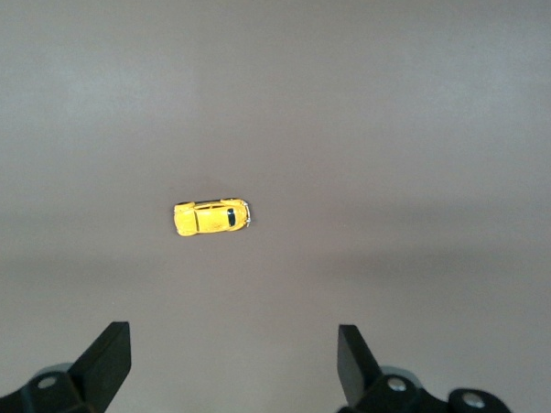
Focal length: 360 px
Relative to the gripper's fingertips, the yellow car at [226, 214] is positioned 3 cm to the left, 0 cm up and 34 cm forward.
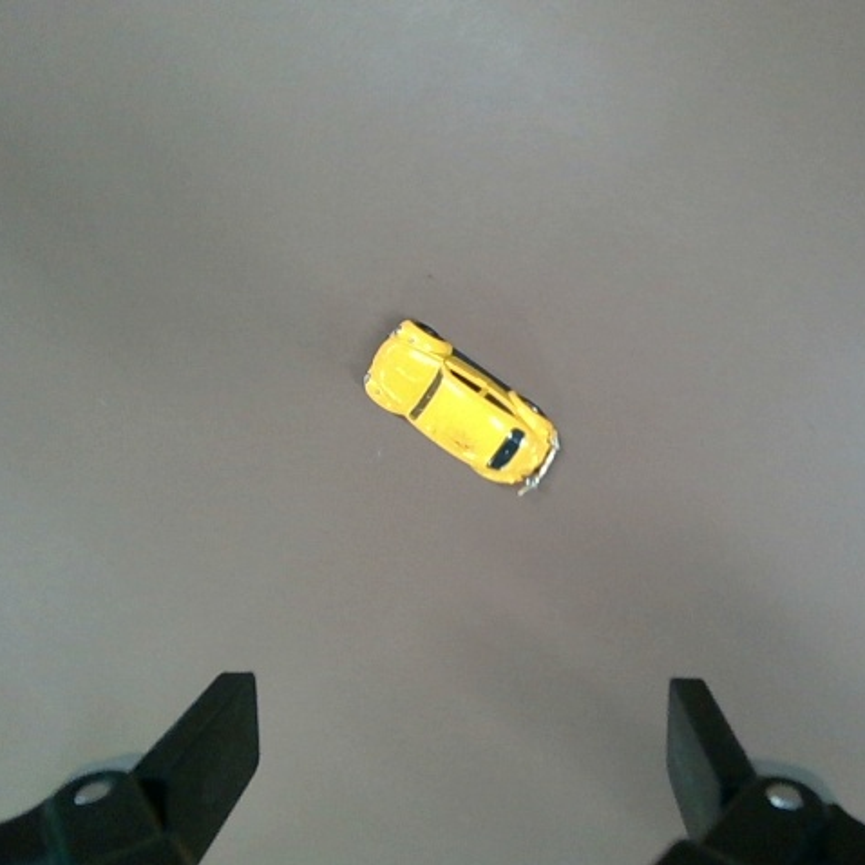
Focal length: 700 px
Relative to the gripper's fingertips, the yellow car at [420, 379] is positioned 4 cm to the left, 7 cm up and 20 cm forward.
